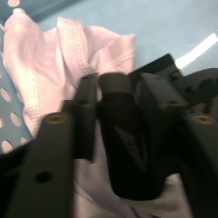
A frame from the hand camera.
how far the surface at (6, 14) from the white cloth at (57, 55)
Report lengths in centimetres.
5.8 centimeters
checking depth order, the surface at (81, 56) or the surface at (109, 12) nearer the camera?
the surface at (81, 56)
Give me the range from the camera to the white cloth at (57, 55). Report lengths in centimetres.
14.4 centimeters
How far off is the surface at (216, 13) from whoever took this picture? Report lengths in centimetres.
15.6 centimeters
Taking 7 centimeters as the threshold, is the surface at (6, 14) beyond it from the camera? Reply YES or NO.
YES
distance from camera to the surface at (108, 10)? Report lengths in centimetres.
16.0 centimeters
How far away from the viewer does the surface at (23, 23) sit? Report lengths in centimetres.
15.1 centimeters
